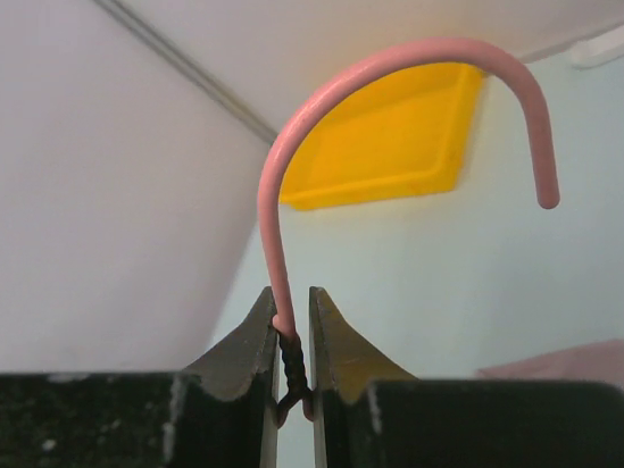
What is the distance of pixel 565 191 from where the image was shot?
51.9cm

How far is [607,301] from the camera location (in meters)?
0.432

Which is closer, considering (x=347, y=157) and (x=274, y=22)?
(x=274, y=22)

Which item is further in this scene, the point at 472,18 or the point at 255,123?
the point at 255,123

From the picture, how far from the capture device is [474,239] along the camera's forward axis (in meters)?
0.572

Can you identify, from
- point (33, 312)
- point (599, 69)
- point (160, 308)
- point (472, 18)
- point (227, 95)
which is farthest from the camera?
point (227, 95)

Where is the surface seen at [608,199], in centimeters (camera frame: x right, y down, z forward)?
(31.7, -3.7, 48.0)

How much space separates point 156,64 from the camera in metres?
0.912

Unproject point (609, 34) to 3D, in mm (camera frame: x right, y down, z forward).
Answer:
(367, -246, 561)

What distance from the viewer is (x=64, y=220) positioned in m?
0.775

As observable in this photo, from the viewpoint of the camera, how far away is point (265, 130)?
1.069 meters

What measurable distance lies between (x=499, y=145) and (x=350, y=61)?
32.7 cm

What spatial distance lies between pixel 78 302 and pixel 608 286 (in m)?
0.792

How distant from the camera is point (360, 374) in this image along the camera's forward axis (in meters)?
0.080

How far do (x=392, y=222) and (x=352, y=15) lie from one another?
33.7 cm

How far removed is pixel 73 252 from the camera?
78.1 centimetres

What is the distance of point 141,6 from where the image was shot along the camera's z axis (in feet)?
2.743

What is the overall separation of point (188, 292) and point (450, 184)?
0.578 m

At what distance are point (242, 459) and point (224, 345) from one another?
0.038 metres

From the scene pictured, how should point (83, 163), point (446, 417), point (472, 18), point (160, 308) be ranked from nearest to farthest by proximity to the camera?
point (446, 417)
point (472, 18)
point (83, 163)
point (160, 308)

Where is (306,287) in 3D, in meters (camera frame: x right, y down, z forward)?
(-0.010, 0.092, 0.756)

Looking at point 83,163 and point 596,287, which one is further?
point 83,163

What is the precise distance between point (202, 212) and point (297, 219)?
22.6cm
